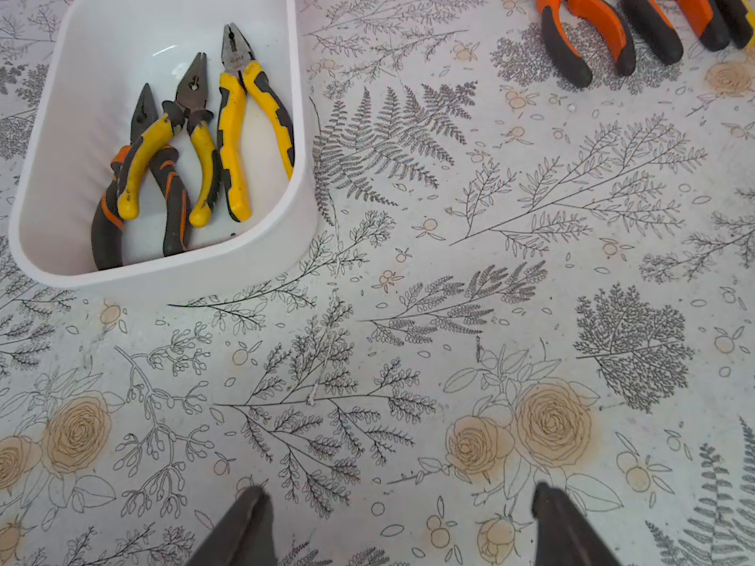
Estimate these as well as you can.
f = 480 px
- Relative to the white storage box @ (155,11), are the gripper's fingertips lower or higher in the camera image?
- In the camera image, the gripper's fingertips appear lower than the white storage box @ (155,11).
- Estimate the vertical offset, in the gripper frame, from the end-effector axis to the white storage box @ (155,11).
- It's 7 centimetres up.
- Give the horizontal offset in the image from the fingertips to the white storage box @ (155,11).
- About 19 centimetres left.
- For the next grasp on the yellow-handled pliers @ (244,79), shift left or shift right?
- From what I can see, left.
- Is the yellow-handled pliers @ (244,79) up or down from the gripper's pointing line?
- It's up in the gripper's frame.
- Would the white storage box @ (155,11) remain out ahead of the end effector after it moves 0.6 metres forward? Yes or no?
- no
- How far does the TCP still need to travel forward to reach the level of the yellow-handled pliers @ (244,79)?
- Close to 28 centimetres.
